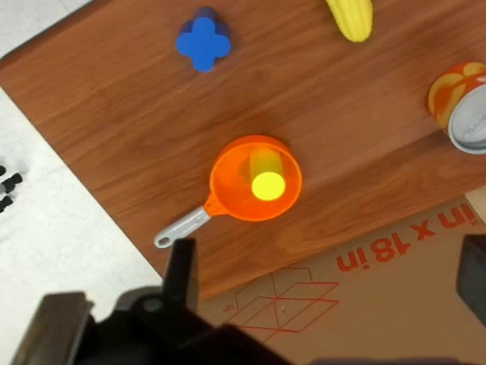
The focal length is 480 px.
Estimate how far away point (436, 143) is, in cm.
50.3
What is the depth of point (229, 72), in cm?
44.3
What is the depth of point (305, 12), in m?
0.418
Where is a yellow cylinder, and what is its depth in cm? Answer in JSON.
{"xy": [266, 160], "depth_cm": 45.6}
